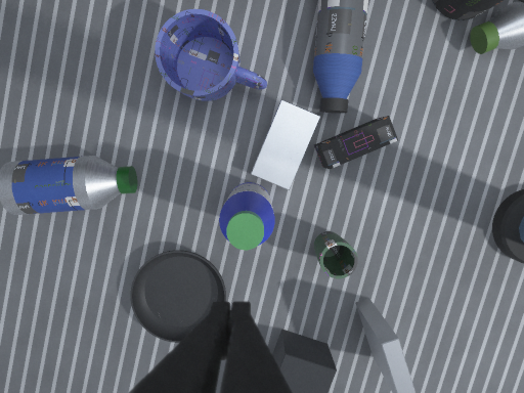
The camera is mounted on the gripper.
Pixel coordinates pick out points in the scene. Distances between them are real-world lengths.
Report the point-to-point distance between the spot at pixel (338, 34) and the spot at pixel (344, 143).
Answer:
11 centimetres
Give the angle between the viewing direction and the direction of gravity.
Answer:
7°
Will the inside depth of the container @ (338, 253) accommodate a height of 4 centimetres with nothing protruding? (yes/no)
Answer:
Yes
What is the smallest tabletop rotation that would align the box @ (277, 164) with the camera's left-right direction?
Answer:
67°
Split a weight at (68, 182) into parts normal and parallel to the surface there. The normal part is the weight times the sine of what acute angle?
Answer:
83°
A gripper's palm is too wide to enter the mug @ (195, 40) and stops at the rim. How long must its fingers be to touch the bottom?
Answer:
7 centimetres
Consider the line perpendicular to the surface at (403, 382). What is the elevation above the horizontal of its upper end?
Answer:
90°
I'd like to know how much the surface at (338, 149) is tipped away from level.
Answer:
0°
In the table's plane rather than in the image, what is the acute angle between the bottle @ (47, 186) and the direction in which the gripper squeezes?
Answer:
4°
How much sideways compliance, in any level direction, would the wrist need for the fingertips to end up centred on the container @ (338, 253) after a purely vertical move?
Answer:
11 centimetres
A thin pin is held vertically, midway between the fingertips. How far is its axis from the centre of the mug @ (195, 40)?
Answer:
16 centimetres
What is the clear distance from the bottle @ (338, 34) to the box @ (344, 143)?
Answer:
2 centimetres
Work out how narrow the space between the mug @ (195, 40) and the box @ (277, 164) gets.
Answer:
2 centimetres
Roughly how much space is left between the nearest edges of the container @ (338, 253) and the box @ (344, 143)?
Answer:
7 centimetres
